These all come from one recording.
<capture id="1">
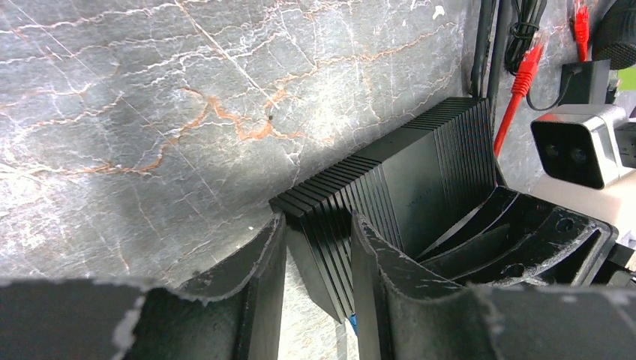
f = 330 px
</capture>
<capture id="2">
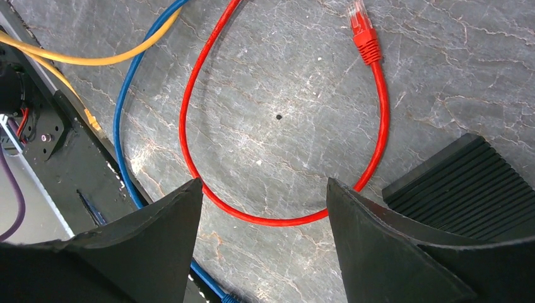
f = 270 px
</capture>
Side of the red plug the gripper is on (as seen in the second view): left
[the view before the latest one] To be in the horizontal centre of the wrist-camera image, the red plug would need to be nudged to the left.
